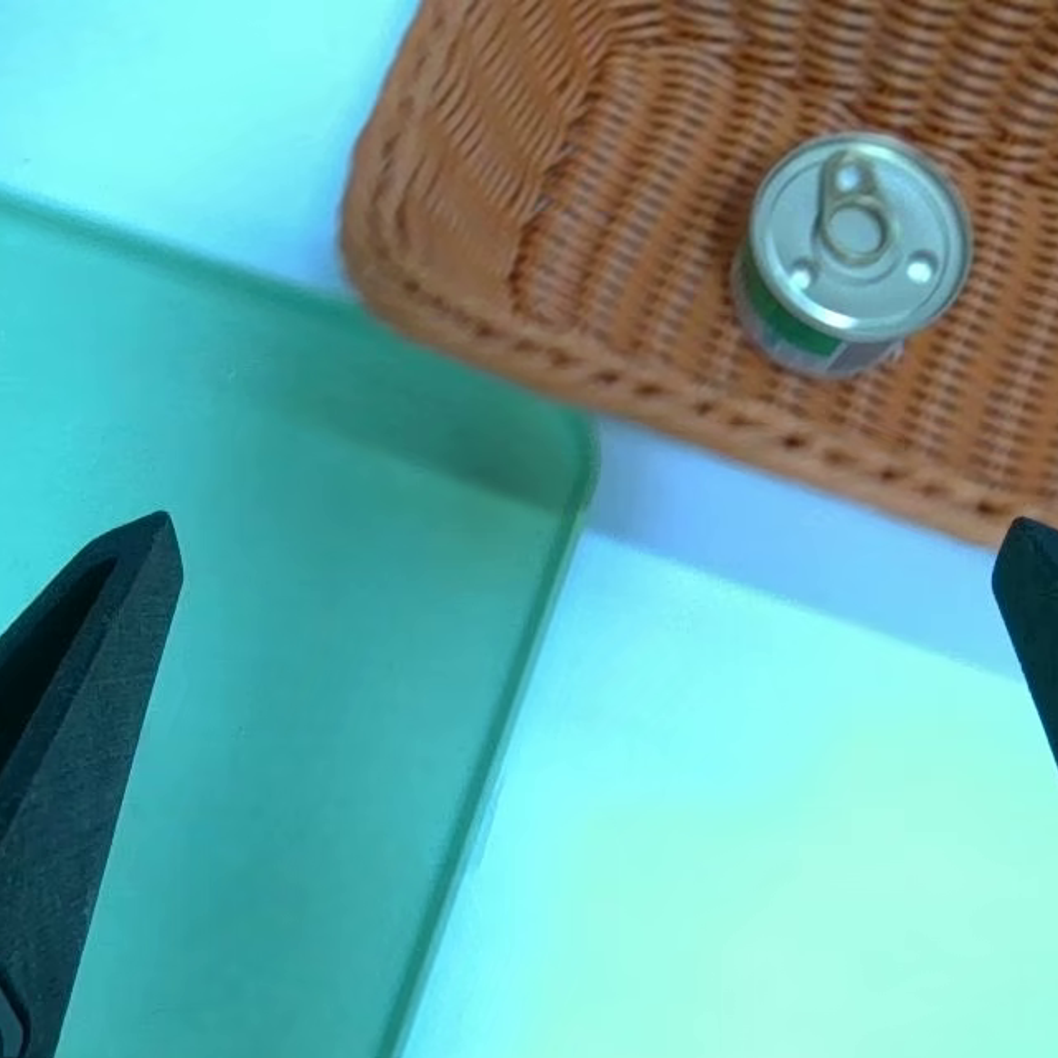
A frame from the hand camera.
Input: The can width? Reply in plain English.
Output: The width across the can works out to 0.072 m.
Input: Tell me the distance from the camera to the tray seen at (75, 382). Reply in plain English.
Output: Seen from the camera, the tray seen at (75, 382) lies at a depth of 0.352 m.
Input: What's the 3D distance the tray seen at (75, 382) to the can seen at (859, 233)? Reply in plain English.
Output: The segment joining the tray seen at (75, 382) and the can seen at (859, 233) has a length of 0.252 m.
